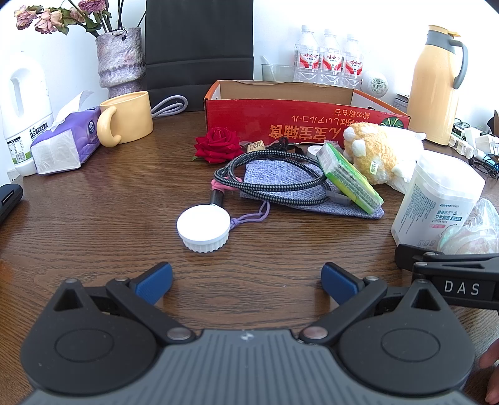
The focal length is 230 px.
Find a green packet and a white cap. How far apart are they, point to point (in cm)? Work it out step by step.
Green packet: pixel (350, 177), depth ≈ 18.2 cm
White cap: pixel (204, 229), depth ≈ 17.1 cm
Offset across the image ≈ 12.5 cm
Depth offset = 18.2 − 17.1 = 1.1 cm
Straight-line distance = √(offset across the image² + depth offset²) = √(12.5² + 1.1²) = 12.5 cm
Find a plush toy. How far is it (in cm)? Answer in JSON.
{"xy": [374, 152], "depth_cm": 21.5}
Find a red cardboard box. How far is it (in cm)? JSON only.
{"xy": [280, 124], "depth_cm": 30.7}
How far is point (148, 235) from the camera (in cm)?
18.8
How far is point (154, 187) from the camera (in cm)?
24.6
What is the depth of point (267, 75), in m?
0.529
